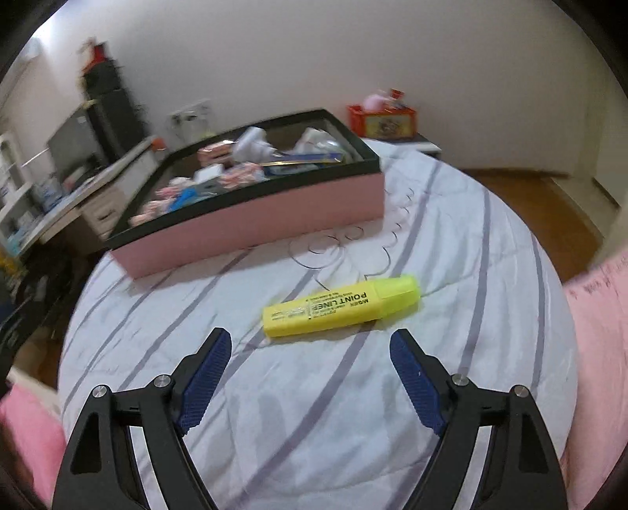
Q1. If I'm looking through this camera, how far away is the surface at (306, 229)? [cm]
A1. About 21.1cm.

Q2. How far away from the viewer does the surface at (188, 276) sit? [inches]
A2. I'd estimate 8.1in.

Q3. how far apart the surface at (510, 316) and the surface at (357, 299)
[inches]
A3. That's roughly 4.4in.

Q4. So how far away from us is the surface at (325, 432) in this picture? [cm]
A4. 10.8cm from the camera.

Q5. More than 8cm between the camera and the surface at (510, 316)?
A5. yes

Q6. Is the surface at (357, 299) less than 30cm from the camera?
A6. yes

